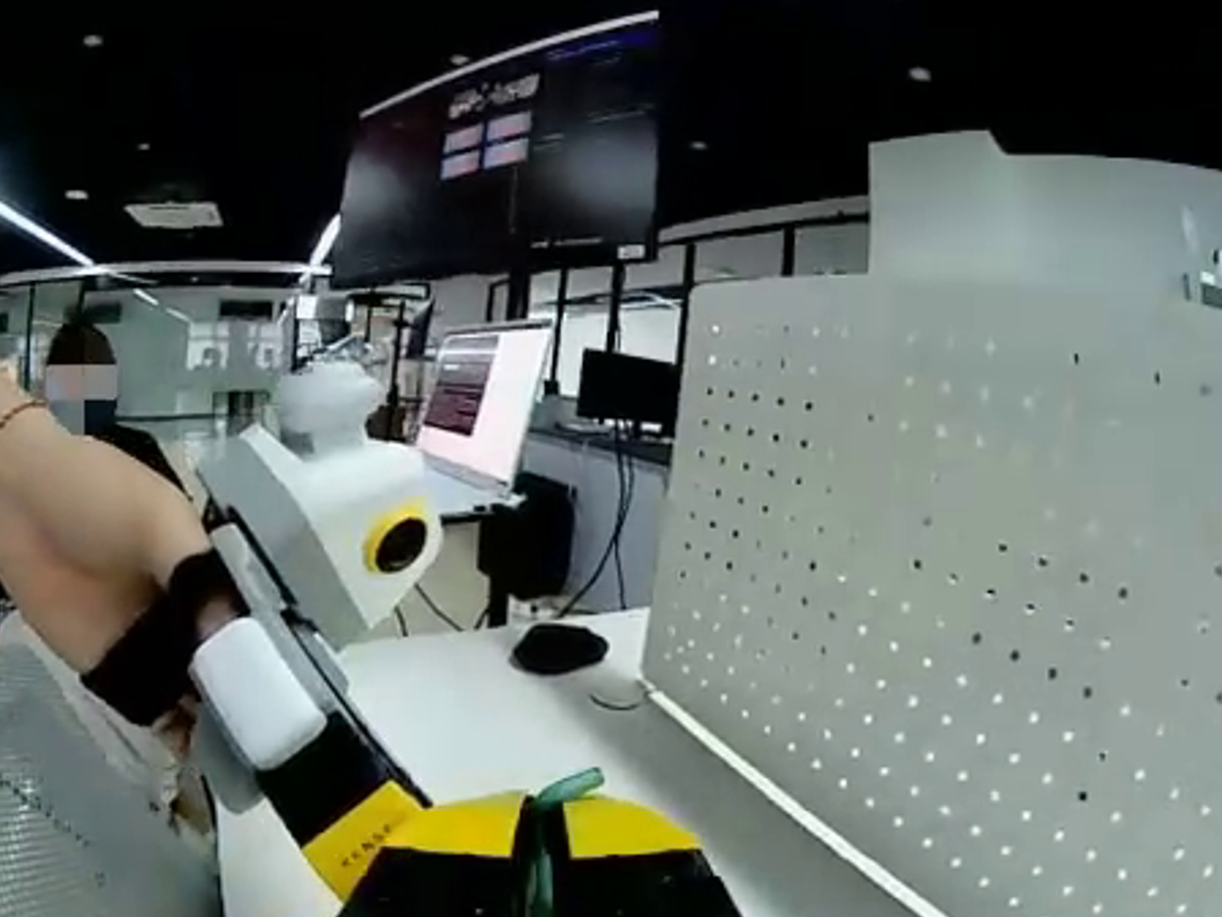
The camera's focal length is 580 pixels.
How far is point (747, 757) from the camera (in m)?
0.40
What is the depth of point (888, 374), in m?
0.29
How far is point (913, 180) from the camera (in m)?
2.08
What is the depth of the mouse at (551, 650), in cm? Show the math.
Physical span ≈ 9.7 cm
Opposite edges: (515, 650), (608, 650)
Span in the image = 608 − 515 = 93 px
Depth = focal length × physical span ÷ span in the image = 580 × 9.7 ÷ 93 = 60.5 cm
